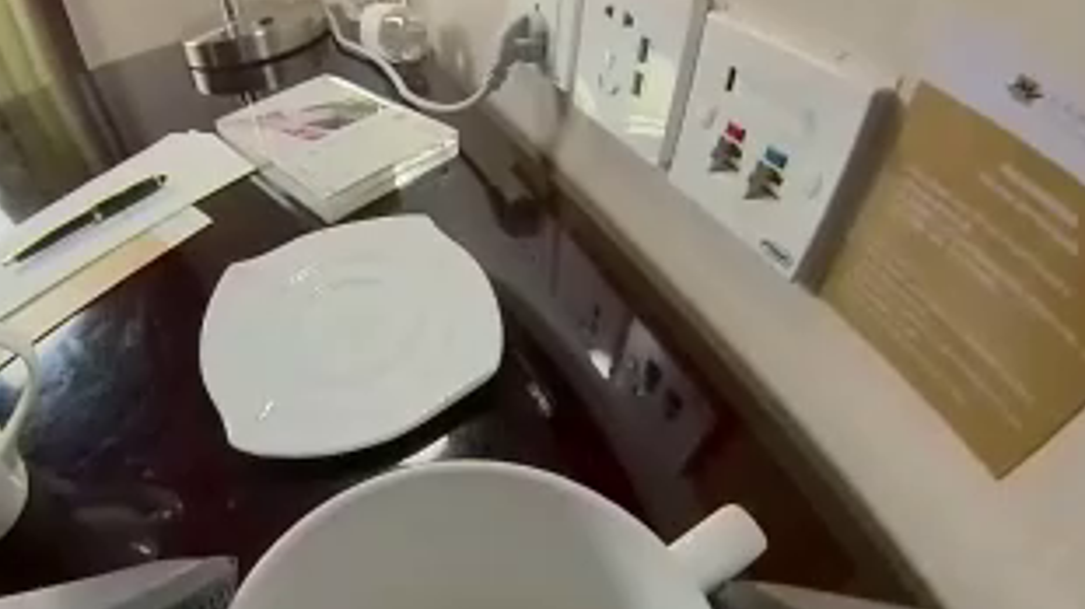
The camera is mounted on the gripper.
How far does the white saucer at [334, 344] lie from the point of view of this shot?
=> About 24.3 centimeters.
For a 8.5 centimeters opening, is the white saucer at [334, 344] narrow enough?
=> No.
